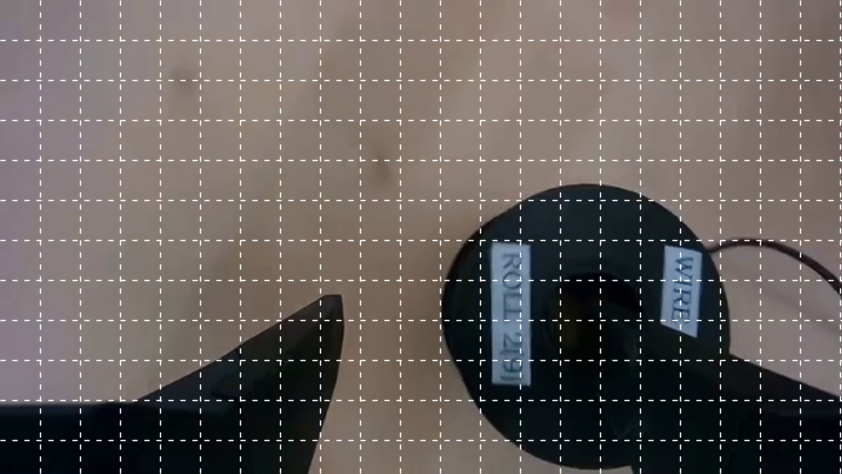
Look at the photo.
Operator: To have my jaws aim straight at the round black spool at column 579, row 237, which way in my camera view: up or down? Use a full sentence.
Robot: For the fingers to point right at the round black spool at column 579, row 237, the wrist-cam view says move up.
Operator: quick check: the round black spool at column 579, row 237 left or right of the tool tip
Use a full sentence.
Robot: To bring the tool in line with the round black spool at column 579, row 237, nudge it right.
